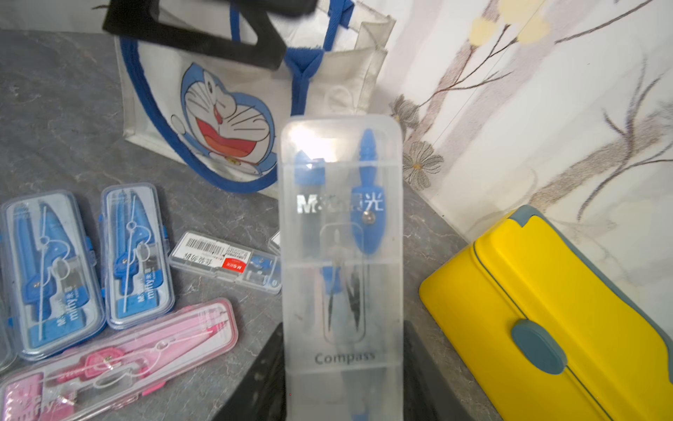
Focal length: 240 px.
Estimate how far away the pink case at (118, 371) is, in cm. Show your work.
Actual size ≈ 5.6 cm
Edges: (106, 337), (130, 402)
Size in pixels = √((130 - 106)² + (402 - 337)²) = 69 px
Depth = focal length × actual size / size in pixels = 240 × 5.6 / 69 = 19.5 cm
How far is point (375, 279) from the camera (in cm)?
7.9
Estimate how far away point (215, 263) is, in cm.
27.2
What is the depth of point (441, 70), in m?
0.44
